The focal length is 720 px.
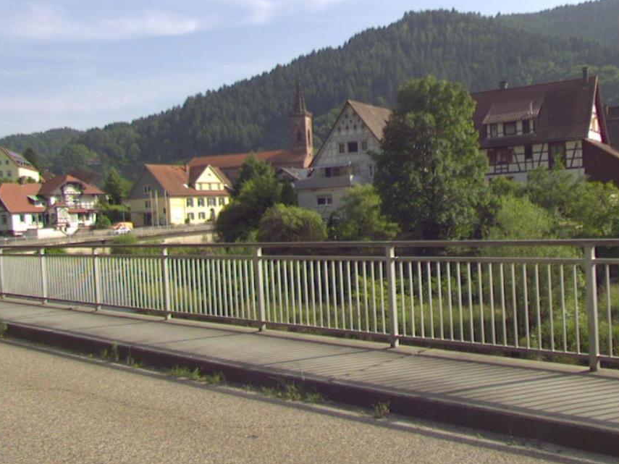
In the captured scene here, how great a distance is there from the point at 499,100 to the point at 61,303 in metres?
62.4

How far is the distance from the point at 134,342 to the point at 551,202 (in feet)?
156

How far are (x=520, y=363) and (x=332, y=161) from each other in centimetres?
4731

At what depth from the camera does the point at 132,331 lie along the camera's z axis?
11041 mm

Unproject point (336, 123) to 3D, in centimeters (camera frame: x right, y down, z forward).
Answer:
(290, -1097, 7480)

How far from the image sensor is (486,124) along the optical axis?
223 feet

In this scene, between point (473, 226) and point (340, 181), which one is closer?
point (473, 226)

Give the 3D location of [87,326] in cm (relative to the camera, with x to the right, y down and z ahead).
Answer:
(-360, 149, 1205)

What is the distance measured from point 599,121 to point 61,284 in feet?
212

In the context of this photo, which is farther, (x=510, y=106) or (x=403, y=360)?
(x=510, y=106)

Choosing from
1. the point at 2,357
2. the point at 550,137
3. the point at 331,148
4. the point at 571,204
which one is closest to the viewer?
the point at 2,357

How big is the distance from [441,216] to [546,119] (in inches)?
1017

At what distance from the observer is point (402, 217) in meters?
48.1

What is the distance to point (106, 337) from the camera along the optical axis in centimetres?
1054

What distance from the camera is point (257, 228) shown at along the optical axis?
7207 centimetres

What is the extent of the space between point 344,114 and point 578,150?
23808mm

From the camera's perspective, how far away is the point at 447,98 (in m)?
48.3

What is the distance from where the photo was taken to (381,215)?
4842cm

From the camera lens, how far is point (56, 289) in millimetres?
14604

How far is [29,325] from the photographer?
496 inches

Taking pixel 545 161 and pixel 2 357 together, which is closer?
pixel 2 357

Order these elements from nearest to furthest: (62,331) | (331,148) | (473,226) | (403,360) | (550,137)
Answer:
(62,331)
(403,360)
(473,226)
(550,137)
(331,148)

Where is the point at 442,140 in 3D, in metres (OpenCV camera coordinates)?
(8.85, -5.87, 47.39)
